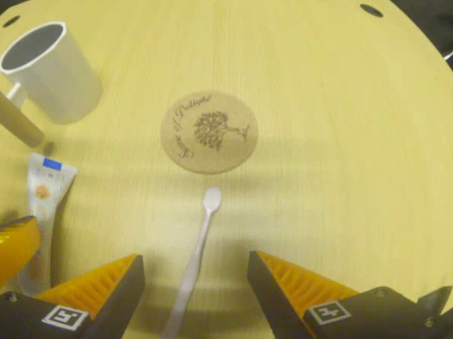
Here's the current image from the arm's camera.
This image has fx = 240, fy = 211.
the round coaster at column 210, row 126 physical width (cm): 8.0
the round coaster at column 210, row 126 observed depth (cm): 20.1
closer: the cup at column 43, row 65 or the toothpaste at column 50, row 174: cup
